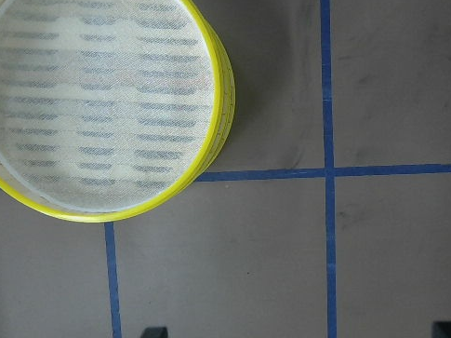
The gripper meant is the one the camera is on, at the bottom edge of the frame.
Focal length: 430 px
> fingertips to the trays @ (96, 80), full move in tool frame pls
157 mm to the left; 119 mm up; 221 mm forward
